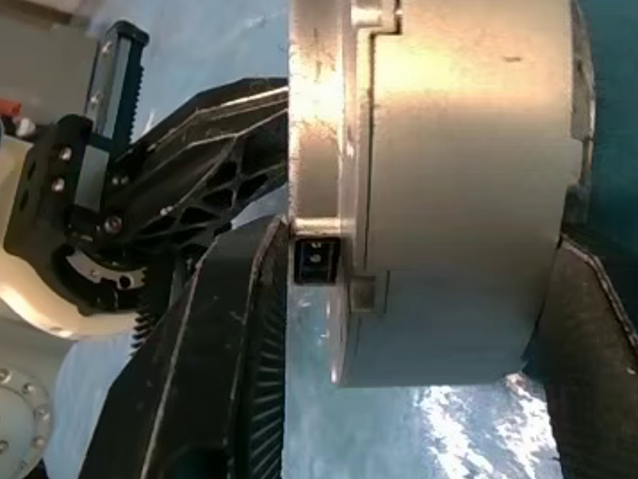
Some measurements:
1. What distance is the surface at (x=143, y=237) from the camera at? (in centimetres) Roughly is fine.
19
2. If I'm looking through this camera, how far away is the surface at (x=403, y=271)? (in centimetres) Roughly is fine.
9
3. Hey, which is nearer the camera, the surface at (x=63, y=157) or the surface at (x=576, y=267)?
surface at (x=576, y=267)
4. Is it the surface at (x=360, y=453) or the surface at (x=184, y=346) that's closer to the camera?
surface at (x=184, y=346)
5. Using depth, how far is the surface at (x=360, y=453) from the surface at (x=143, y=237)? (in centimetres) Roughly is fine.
8
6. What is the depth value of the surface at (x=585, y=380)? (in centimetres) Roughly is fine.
8
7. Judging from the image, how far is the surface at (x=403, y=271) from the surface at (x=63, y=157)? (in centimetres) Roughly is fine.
13
